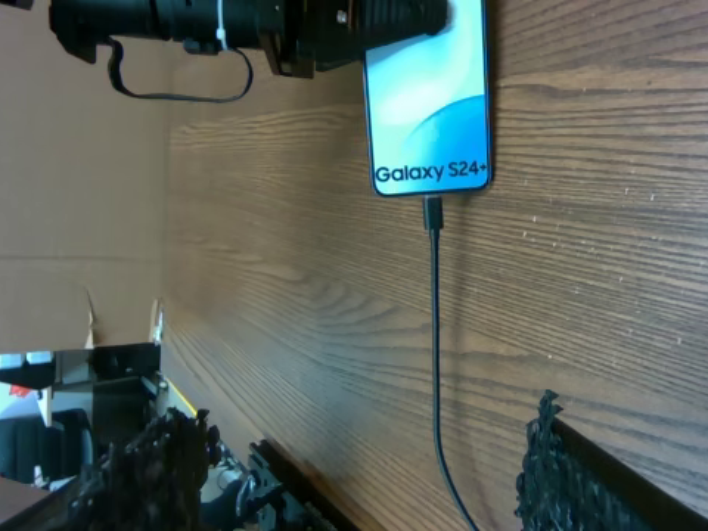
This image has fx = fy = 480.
- depth reading for the phone: 29.0 cm
- the phone in-plane gripper correction: right by 3.2 cm, up by 5.7 cm
